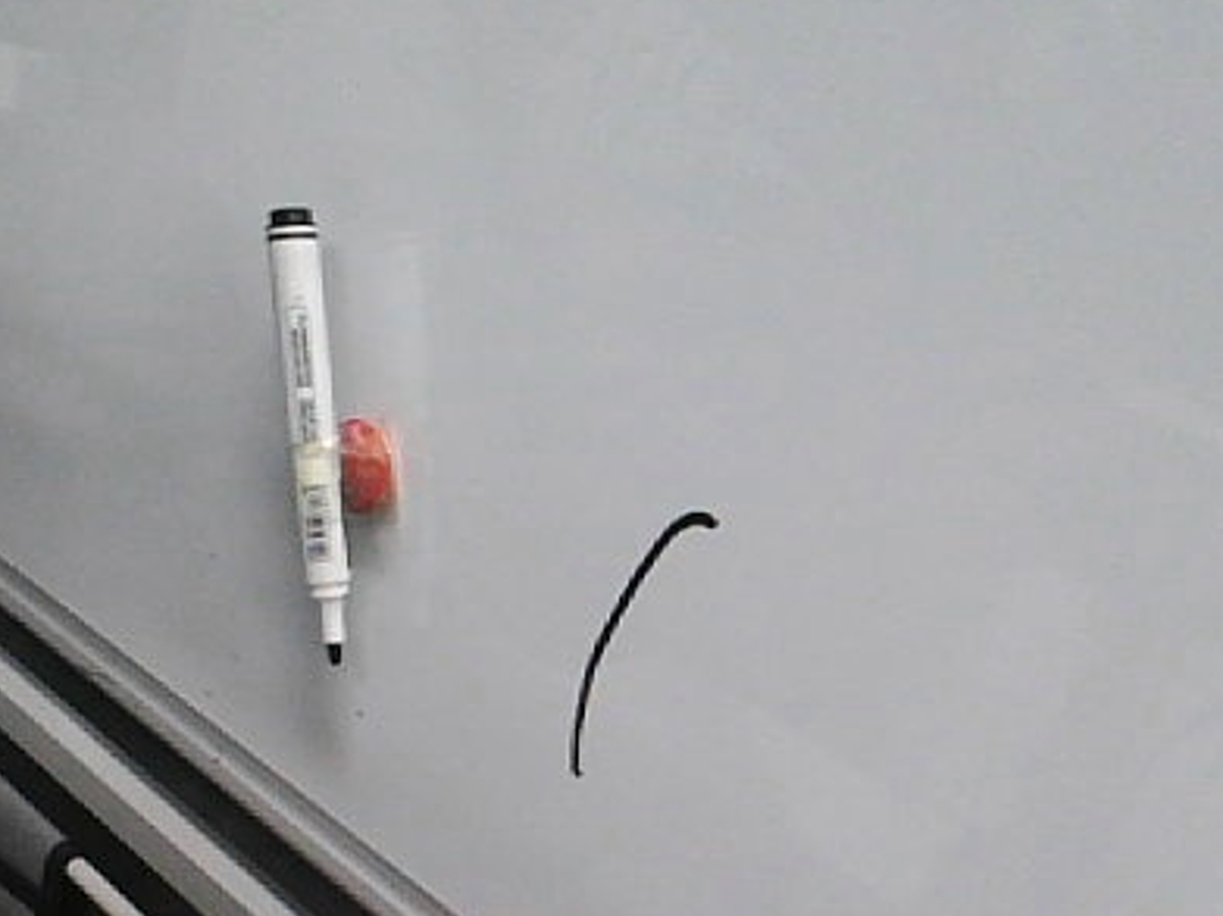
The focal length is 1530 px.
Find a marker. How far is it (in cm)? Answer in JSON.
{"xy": [292, 236], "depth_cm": 44.0}
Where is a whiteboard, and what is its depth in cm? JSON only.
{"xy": [1018, 842], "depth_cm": 33.7}
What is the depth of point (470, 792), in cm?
45.9
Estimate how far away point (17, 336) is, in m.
0.598
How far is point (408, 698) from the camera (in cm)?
47.2
